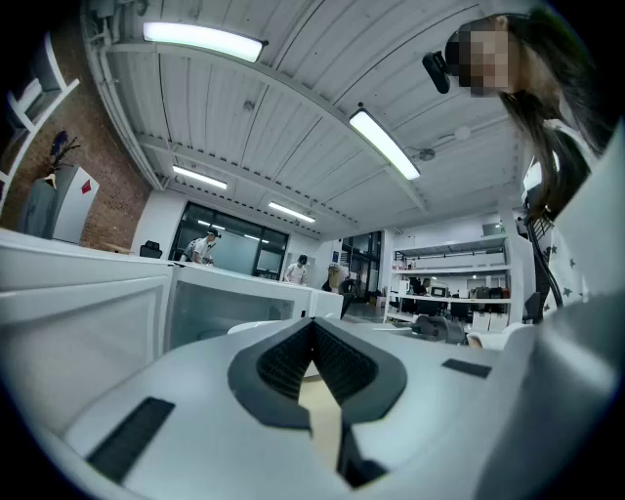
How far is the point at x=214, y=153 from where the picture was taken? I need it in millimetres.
Somewhere near 1835 mm.

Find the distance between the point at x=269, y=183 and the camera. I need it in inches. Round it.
Approximately 98 in.

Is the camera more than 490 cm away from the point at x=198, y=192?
No

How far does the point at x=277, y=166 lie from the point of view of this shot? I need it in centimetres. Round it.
Maybe 213 cm.

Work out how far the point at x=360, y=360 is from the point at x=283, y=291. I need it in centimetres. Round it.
About 30 cm.

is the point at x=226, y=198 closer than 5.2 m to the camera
Yes

